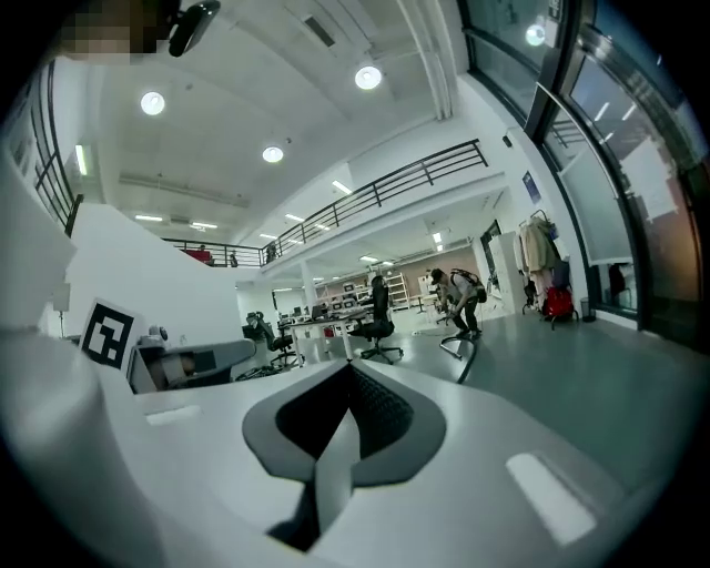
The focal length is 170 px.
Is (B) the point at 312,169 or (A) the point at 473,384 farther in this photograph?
(B) the point at 312,169

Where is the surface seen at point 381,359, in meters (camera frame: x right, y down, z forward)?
(0.375, 1.124, 2.136)

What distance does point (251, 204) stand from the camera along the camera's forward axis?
5.92m

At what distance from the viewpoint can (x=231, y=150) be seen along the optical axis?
10.947 ft

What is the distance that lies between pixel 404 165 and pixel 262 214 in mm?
5460

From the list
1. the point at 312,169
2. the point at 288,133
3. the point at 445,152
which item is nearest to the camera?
the point at 445,152

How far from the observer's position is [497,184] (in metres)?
2.21

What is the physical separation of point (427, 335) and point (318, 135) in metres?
5.68

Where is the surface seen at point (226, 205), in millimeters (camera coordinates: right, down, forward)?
(-5086, -2907, 5424)

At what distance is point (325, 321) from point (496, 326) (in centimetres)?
264.0

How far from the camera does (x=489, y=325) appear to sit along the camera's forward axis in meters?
2.26

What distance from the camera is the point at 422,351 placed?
2.12m

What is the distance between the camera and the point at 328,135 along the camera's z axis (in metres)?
3.91

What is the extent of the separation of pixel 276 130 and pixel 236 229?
533.3 cm

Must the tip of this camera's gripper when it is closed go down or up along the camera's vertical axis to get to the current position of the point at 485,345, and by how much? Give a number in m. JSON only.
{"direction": "down", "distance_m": 0.786}

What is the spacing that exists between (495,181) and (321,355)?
4.54 metres

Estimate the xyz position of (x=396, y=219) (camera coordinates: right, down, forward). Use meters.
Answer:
(0.880, -1.216, 3.260)

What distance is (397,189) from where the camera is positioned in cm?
342.8

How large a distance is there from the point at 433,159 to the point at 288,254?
4.45 meters

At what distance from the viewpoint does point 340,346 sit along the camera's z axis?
3256 mm

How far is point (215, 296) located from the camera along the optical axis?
3090 millimetres

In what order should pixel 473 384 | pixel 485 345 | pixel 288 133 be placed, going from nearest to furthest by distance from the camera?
1. pixel 473 384
2. pixel 485 345
3. pixel 288 133

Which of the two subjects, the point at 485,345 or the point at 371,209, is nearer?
the point at 485,345

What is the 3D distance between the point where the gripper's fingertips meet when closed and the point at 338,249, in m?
4.23

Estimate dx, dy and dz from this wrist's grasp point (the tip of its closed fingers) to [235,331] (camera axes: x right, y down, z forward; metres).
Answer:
(-2.749, 1.186, 3.217)

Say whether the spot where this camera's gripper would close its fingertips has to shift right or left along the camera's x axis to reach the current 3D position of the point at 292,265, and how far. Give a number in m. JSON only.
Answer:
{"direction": "left", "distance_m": 1.828}

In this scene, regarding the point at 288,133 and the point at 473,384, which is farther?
the point at 288,133
